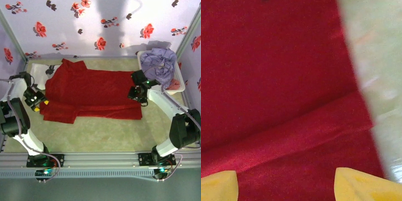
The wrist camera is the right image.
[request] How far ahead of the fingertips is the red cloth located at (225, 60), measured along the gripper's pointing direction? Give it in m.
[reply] About 0.127 metres.
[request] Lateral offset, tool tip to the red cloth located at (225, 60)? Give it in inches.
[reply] 2.1 inches left to line up with the red cloth located at (225, 60).
